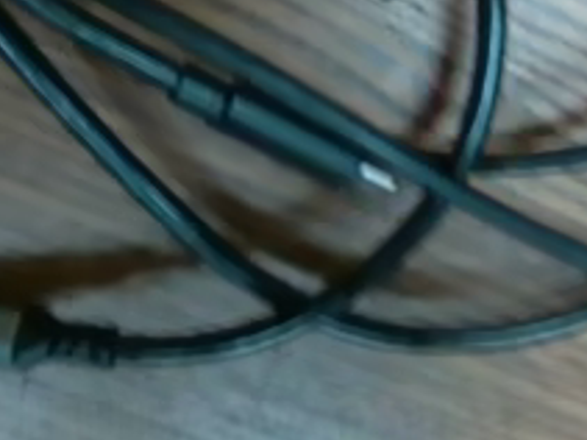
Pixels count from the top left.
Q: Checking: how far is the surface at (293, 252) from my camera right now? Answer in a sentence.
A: From the lens, the surface at (293, 252) is about 16.0cm away.
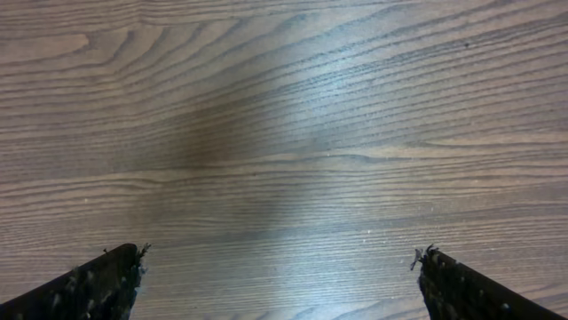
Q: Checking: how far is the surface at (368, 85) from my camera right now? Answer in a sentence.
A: From the lens, the surface at (368, 85) is about 25.6cm away.
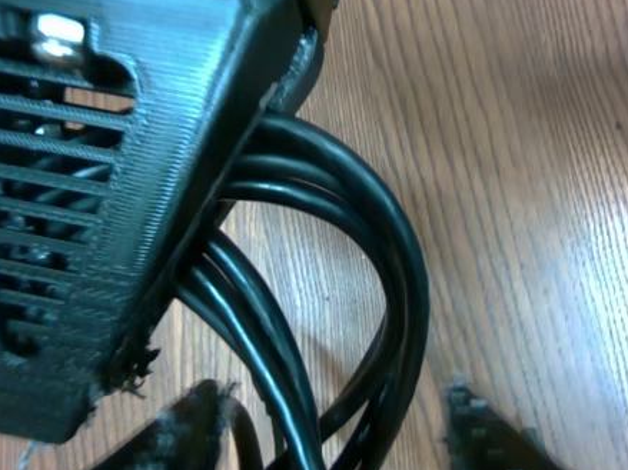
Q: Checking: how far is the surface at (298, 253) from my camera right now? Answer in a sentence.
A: From the lens, the surface at (298, 253) is about 32.4cm away.
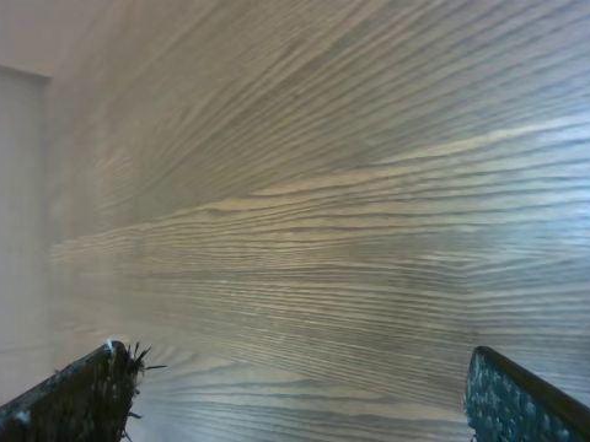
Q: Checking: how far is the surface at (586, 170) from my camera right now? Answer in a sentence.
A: From the lens, the surface at (586, 170) is about 19.0cm away.
